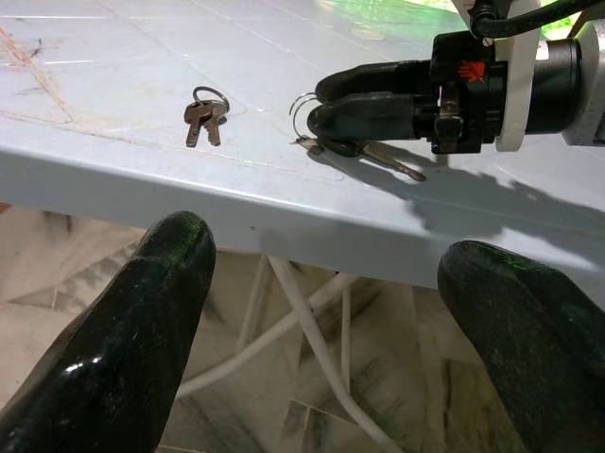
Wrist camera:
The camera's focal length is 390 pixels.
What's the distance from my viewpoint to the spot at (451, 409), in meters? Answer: About 0.865 meters
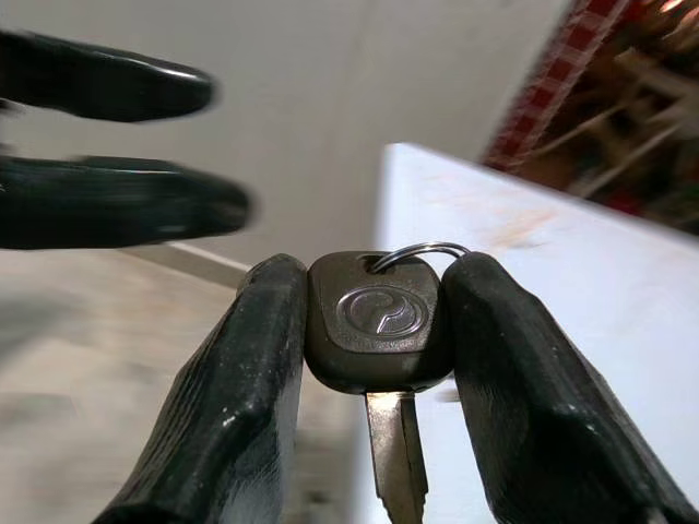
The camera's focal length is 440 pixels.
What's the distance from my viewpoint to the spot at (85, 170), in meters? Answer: About 0.106 meters
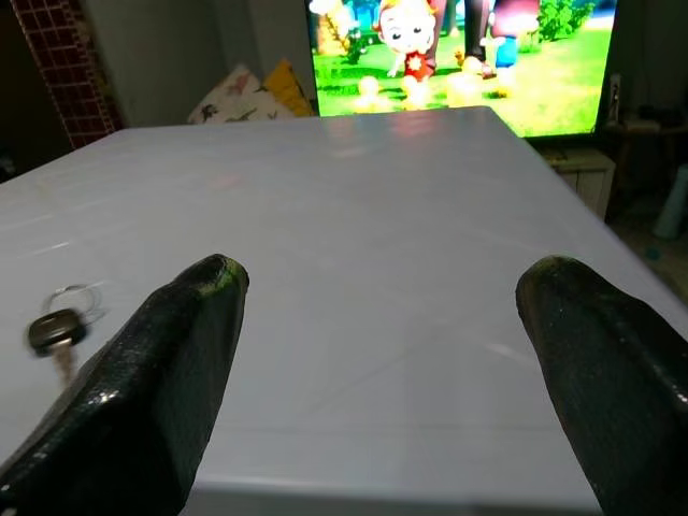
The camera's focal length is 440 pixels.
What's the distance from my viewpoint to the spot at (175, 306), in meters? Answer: About 0.072 meters
